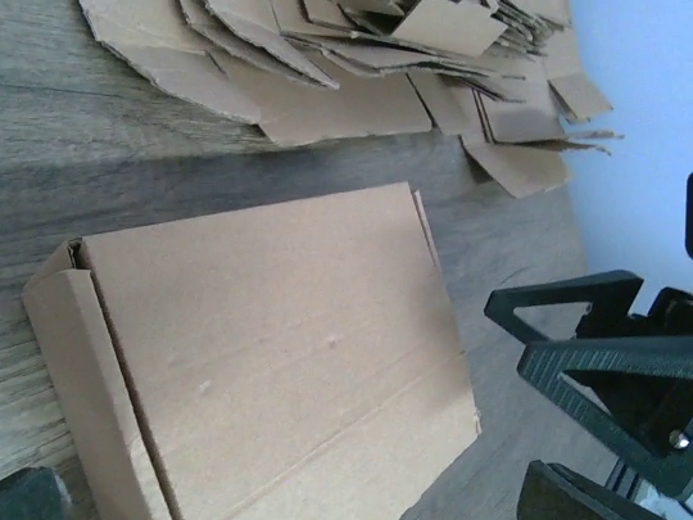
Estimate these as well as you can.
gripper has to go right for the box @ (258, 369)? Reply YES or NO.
NO
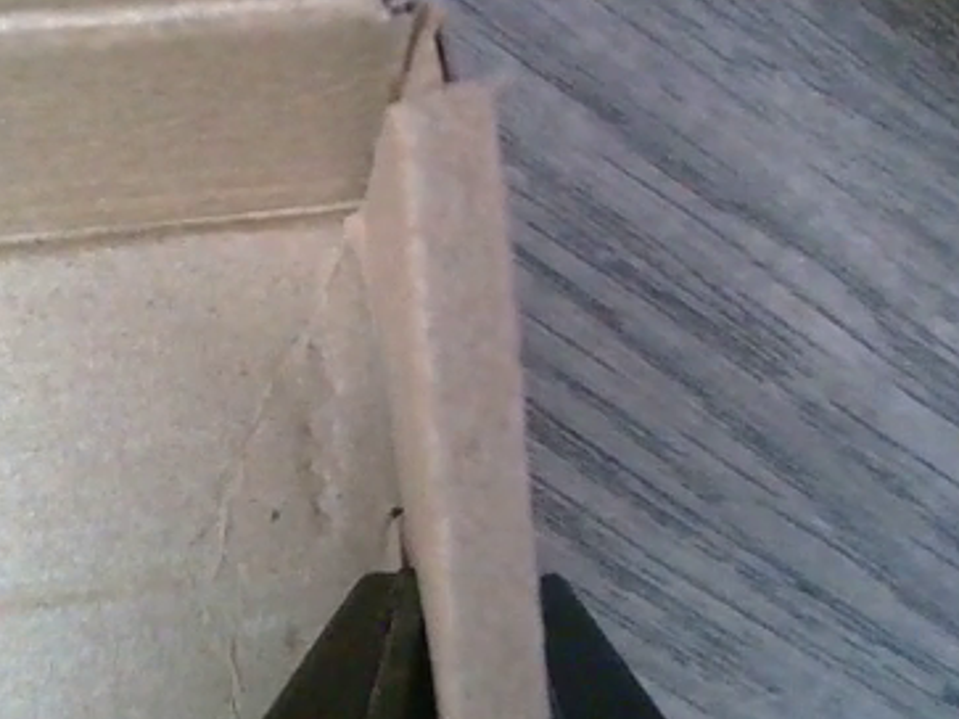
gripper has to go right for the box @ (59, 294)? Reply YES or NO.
NO
